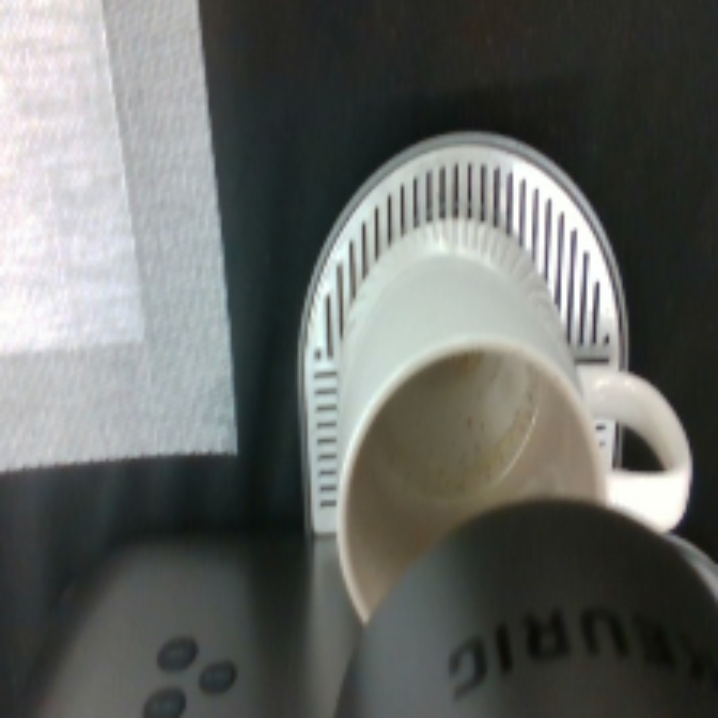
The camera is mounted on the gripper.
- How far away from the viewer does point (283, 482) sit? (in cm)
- About 39.4 centimetres from the camera.
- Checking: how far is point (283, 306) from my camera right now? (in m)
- 0.374 metres or so.
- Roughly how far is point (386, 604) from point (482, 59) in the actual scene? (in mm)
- Just about 212 millimetres.
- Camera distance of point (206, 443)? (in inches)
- It's roughly 15.5 inches from the lens.
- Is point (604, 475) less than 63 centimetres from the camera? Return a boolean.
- true
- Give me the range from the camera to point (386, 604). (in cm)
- The depth is 18.0 centimetres.
